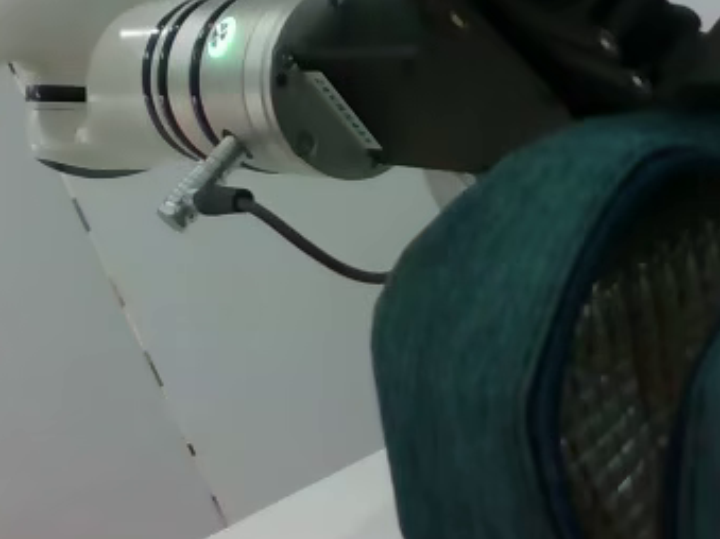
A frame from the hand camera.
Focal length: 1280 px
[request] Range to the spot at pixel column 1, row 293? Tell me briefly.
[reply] It's 4.2 feet away.
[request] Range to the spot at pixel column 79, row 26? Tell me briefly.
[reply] It's 1.5 feet away.
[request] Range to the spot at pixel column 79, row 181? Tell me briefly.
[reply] It's 4.2 feet away.
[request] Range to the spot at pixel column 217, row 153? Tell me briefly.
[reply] It's 1.2 feet away.
